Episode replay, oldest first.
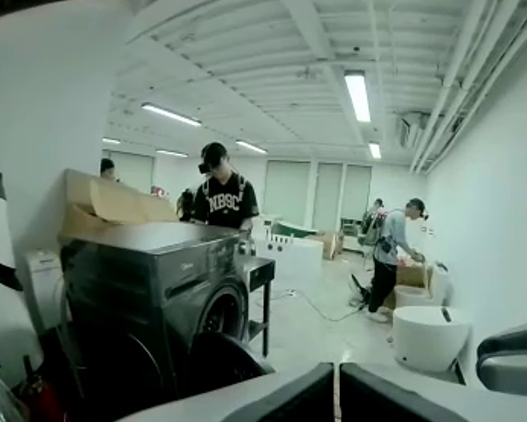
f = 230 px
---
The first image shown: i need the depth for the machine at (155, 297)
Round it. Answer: 0.6 meters
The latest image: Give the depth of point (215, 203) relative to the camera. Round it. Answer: 1.9 meters
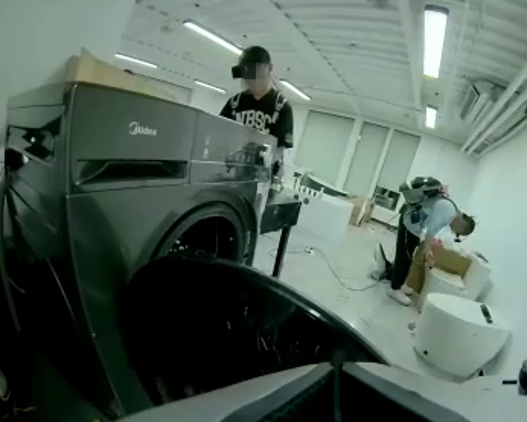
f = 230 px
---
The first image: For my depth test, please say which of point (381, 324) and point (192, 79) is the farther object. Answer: point (192, 79)
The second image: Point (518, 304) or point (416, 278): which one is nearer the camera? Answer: point (518, 304)
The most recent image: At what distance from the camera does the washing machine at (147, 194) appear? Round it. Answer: 0.4 meters
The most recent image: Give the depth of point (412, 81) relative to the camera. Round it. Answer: 3.0 meters
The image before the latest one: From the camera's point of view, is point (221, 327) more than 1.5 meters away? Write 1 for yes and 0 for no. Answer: 0
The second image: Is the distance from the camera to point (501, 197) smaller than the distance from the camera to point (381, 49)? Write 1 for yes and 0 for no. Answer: 1
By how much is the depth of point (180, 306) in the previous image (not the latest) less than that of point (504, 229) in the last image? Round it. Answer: 0.9 meters
